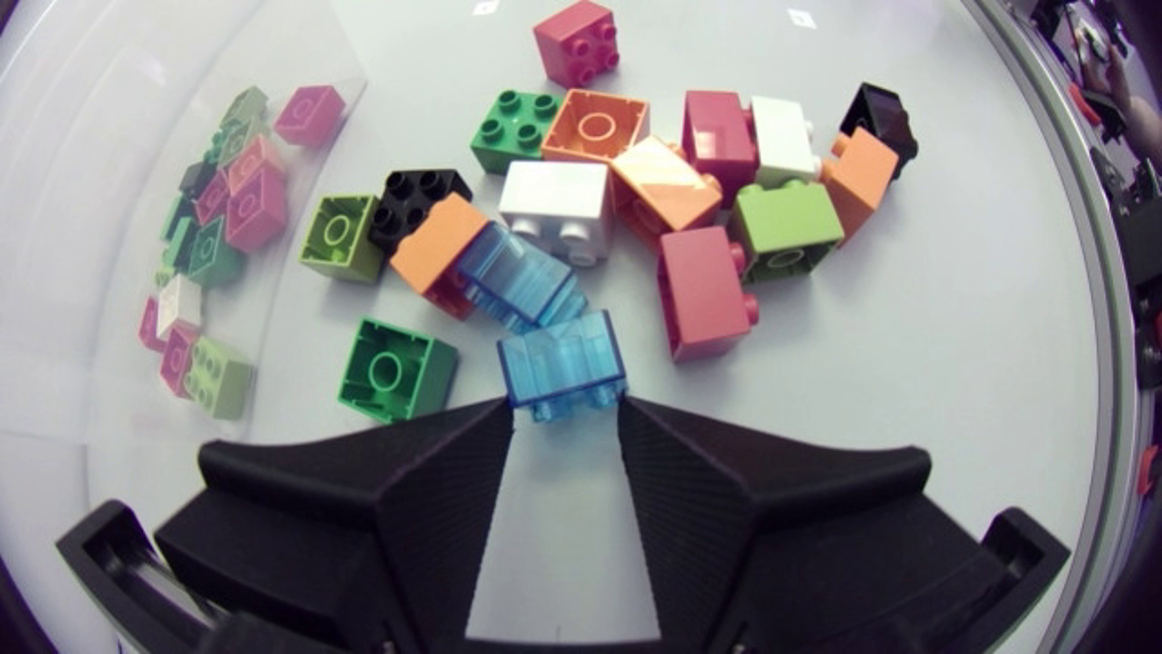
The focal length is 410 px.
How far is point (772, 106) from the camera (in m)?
0.119
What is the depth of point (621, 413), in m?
0.109
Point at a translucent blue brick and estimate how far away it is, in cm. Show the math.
Location: (563, 366)
Edges: (509, 386), (619, 355)
Apparent size = sqrt((619 - 509)^2 + (386 - 355)^2) = 114 px
Real size ≈ 3.0 cm
Depth = focal length * real size / apparent size = 410 * 3.0 / 114 = 10.8 cm
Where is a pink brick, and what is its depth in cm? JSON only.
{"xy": [574, 35], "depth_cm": 14.7}
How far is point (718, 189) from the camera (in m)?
0.115
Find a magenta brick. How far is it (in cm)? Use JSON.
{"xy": [309, 118], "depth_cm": 17.1}
